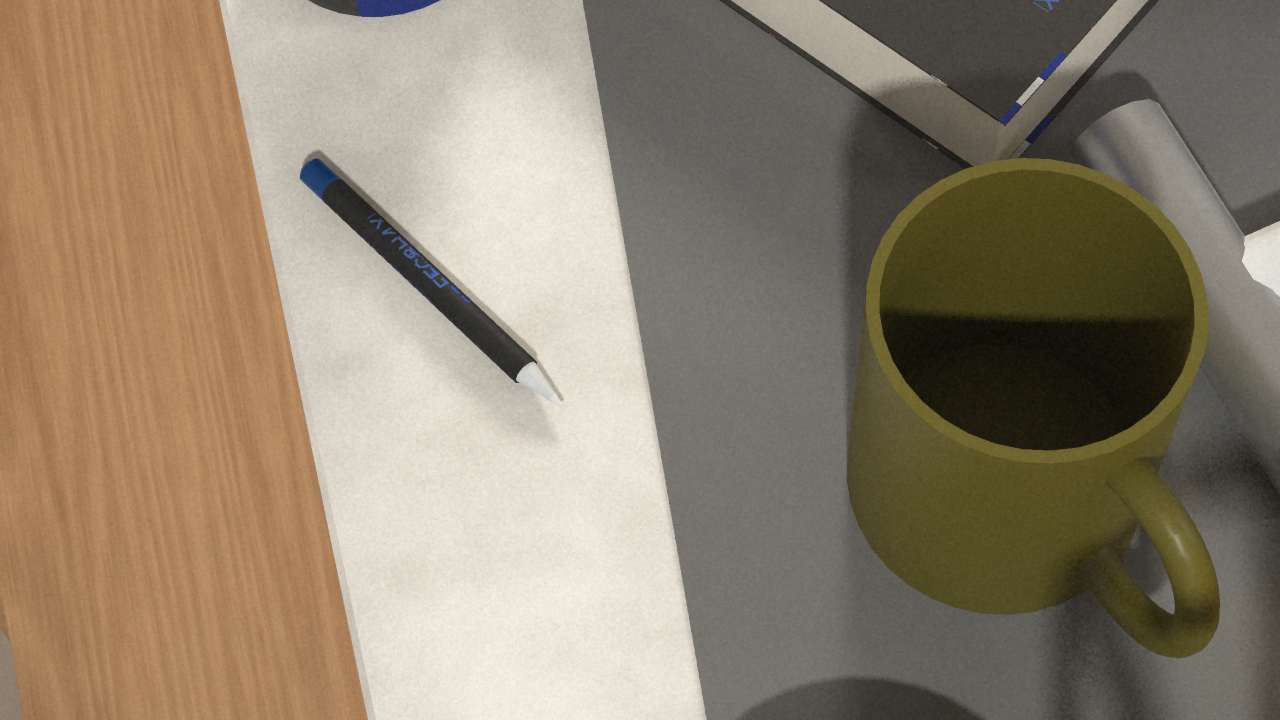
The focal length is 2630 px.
### Let me know the depth of the pen near column 426, row 278. [cm] Digits only.
68.6

### Tell me if point column 1209, row 305 is beyond 30 cm from the camera.
Yes

### Note to self: check how much farther point column 901, row 3 is from the camera than point column 939, row 459. [cm] Digits only.
10.8

### Using depth, how far is the mug near column 1031, row 361 from the pen near column 426, row 278? [cm] Digits only.
15.8

### Point column 1155, row 420 nearer to the lens than point column 369, row 71?
Yes

### What's the camera's distance to the mug near column 1031, row 361? [cm] Digits only.
67.3

### I want the one farther from the camera, point column 742, row 362 or point column 1191, row 363.
point column 742, row 362

